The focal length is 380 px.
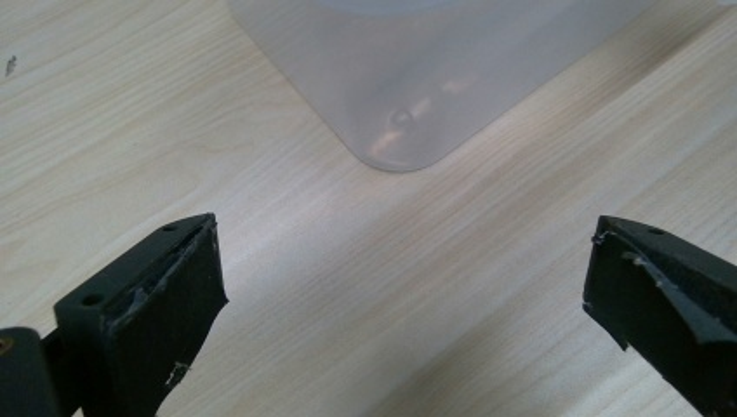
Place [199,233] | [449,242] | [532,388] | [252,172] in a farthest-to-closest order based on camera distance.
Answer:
[252,172] > [449,242] > [532,388] > [199,233]

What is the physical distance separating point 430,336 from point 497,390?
3.0 cm

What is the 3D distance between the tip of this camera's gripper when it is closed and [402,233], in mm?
52

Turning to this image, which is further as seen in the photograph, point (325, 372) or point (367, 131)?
point (367, 131)

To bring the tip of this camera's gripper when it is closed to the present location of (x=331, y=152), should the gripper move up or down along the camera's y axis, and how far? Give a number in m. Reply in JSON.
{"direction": "up", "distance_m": 0.035}

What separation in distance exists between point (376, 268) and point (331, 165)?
5.4 cm

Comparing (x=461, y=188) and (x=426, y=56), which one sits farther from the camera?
(x=426, y=56)

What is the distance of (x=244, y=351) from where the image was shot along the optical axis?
15.2 centimetres

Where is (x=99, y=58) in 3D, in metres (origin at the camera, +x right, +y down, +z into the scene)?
(-0.161, -0.090, 0.224)

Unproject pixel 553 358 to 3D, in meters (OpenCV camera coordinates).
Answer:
(0.069, 0.056, 0.140)

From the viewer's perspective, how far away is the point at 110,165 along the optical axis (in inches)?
7.57

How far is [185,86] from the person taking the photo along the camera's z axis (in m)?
0.208

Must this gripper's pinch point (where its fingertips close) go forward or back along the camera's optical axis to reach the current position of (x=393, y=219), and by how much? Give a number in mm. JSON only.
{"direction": "forward", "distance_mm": 54}

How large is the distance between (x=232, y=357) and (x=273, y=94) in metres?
0.130

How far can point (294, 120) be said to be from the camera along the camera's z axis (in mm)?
192

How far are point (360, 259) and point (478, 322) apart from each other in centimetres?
5.4

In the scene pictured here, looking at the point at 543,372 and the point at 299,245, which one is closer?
the point at 543,372

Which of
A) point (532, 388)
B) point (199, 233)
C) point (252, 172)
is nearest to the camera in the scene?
point (199, 233)

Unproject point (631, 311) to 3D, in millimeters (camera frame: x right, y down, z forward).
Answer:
(53, 21, 75)

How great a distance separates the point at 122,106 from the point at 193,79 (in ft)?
0.136

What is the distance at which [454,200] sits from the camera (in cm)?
16.8

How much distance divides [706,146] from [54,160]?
1.037ft

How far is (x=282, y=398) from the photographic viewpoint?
144mm

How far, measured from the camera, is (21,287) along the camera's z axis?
17.1cm

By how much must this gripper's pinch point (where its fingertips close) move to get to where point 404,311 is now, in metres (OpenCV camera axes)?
(0.005, 0.034, 0.039)

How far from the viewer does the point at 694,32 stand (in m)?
0.190

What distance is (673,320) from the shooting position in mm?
66
